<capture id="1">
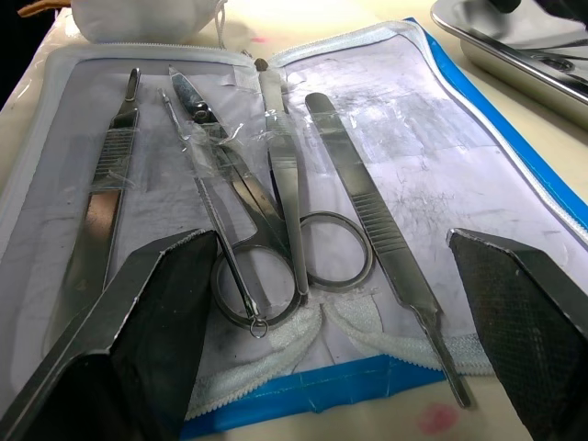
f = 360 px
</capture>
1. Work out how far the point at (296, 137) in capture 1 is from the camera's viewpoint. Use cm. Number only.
13.5
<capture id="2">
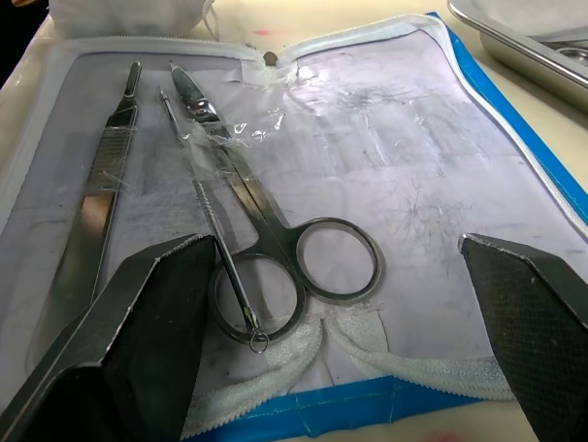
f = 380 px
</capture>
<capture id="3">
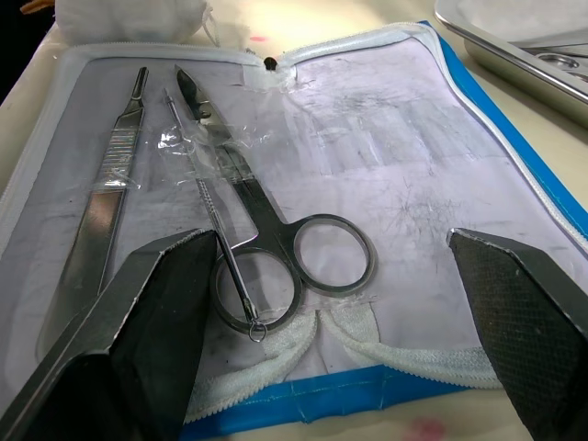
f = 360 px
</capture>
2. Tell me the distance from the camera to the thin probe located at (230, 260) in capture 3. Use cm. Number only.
9.9
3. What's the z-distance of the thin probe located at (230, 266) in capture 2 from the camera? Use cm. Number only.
9.9
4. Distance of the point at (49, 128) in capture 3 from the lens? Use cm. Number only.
12.0
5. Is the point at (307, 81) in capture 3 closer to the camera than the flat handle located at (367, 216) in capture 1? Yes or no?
no
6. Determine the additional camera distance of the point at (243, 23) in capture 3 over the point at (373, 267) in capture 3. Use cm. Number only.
11.7
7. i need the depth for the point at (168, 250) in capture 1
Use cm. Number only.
7.7
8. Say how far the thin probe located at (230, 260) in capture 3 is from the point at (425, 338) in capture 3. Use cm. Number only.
5.4
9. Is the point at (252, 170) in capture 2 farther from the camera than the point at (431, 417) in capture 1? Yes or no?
yes
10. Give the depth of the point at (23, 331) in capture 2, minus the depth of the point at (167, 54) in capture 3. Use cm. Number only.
-7.8
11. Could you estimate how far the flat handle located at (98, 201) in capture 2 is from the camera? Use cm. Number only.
10.8
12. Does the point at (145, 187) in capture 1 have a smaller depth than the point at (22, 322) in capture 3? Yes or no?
no
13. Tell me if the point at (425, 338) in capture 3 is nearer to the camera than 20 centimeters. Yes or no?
yes
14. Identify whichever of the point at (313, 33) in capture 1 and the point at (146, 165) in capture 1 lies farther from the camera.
point at (313, 33) in capture 1
